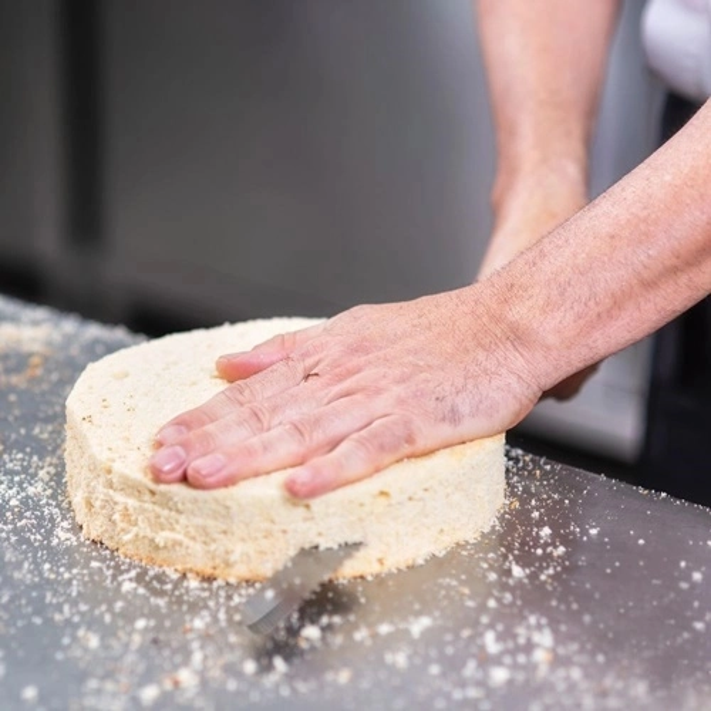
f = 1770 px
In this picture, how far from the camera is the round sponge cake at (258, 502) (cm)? 85.1 cm
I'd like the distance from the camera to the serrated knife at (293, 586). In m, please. 0.824 m
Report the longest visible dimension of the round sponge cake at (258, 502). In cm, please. 21.2 cm
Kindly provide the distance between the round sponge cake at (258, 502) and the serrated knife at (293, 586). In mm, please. 50 mm
